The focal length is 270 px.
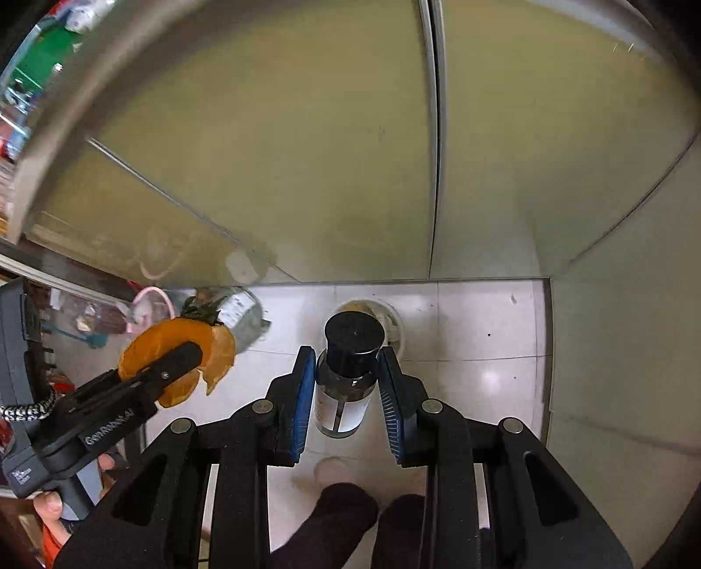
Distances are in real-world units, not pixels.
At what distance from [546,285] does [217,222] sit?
79.4 centimetres

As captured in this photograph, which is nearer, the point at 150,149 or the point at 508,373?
the point at 150,149

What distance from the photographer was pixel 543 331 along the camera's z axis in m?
0.571

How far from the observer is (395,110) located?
6.79 inches

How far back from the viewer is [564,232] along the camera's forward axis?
1.026 feet

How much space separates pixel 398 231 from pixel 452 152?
182 mm

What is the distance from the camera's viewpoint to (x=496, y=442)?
0.197 ft

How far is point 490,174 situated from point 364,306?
382mm

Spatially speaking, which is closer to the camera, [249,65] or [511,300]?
[249,65]

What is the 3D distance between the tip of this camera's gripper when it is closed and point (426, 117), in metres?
0.190

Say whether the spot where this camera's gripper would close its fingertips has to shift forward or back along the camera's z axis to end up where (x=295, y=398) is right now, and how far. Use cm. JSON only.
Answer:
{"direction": "back", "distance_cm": 4.7}

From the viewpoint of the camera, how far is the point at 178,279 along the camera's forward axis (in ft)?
2.460

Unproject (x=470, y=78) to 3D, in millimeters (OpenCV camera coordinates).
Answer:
(88, -146, 128)

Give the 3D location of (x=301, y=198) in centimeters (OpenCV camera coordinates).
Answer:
(-5.0, -10.9, 30.8)

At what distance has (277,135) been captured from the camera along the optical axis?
0.670 feet

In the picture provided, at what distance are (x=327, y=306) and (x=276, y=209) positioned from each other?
44.2 cm

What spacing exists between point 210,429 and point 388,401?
0.061 metres

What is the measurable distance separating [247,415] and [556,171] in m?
0.326

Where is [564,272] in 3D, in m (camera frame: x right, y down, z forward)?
(0.496, -0.037, 0.451)

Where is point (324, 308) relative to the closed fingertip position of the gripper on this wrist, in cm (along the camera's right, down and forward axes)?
(-5.1, 1.9, 62.1)

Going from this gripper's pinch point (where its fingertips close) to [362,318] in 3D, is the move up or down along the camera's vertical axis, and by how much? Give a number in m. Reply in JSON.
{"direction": "up", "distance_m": 0.024}

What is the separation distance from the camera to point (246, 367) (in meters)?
0.773

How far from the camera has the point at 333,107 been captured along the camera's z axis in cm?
17.3

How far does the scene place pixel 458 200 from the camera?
0.943 feet

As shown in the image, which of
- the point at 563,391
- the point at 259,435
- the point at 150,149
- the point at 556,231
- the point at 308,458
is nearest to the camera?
the point at 259,435

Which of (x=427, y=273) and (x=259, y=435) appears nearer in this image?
(x=259, y=435)

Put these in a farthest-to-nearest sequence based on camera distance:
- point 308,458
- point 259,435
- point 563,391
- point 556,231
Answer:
point 308,458 > point 563,391 > point 556,231 > point 259,435
